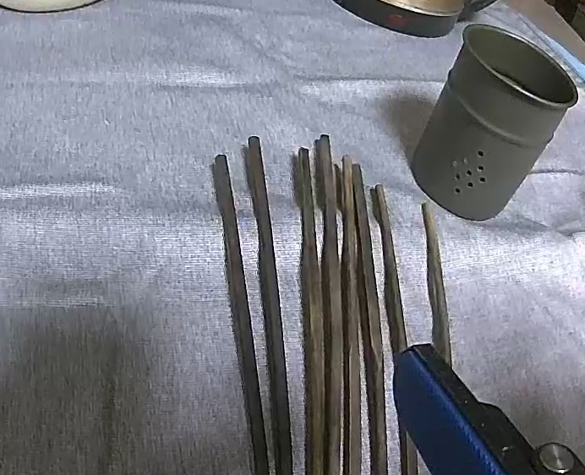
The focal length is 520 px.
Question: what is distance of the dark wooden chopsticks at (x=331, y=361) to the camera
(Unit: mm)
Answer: about 238 mm

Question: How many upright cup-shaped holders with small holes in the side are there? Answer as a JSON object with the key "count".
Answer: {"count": 1}

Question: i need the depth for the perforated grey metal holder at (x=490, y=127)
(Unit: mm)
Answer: about 276 mm

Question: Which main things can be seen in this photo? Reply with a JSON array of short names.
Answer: ["chopsticks", "grey cup-shaped holder", "grey cloth", "dark blue and black gripper part", "partly visible metallic object", "partly visible pale object"]

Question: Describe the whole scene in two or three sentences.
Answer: Several thin, dark chopsticks lie roughly side by side on a wrinkled grey cloth, with a grey cup-shaped holder standing at the upper right. Part of a dark blue and black gripper reaches in from the lower right. Other objects are cut off by the top edge of the photo.

